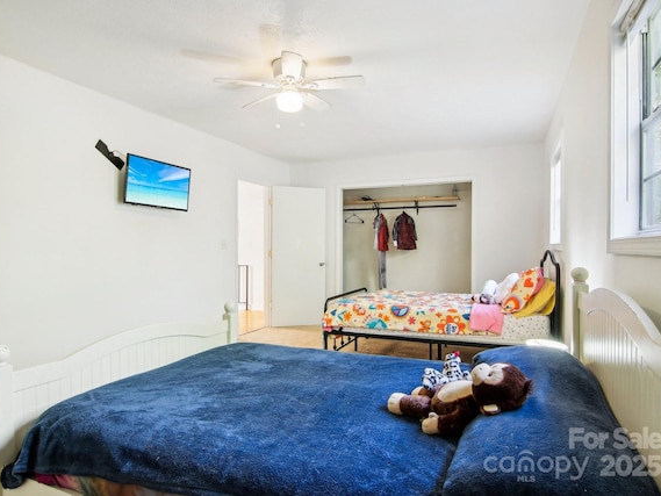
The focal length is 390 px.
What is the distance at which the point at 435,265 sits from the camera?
5.72 meters

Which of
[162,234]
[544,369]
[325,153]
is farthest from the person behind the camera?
[325,153]

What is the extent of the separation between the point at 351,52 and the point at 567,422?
2.26m

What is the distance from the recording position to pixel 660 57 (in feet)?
4.29

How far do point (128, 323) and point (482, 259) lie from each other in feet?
13.3

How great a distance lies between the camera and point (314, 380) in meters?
1.74

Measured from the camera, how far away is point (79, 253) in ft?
9.60

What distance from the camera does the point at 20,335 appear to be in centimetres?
254

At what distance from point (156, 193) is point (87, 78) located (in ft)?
3.39

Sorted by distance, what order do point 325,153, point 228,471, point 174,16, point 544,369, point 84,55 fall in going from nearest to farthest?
1. point 228,471
2. point 544,369
3. point 174,16
4. point 84,55
5. point 325,153

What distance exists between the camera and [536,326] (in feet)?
10.2

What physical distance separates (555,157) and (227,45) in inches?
114

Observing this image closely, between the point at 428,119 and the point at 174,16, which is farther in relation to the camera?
the point at 428,119

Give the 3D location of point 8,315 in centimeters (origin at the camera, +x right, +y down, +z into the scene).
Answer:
(-212, 44, 248)

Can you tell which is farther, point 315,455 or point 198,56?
point 198,56

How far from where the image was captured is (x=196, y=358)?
203 centimetres

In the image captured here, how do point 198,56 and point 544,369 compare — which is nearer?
point 544,369

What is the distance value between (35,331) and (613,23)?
363cm

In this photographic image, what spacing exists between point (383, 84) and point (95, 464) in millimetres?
2813

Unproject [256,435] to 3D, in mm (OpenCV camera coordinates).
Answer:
(-233, 585, 1204)

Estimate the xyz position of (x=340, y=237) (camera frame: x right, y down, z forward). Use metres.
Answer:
(0.15, -0.15, 5.67)

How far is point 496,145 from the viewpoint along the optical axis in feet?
15.7

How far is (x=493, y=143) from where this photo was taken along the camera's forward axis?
4.68 meters
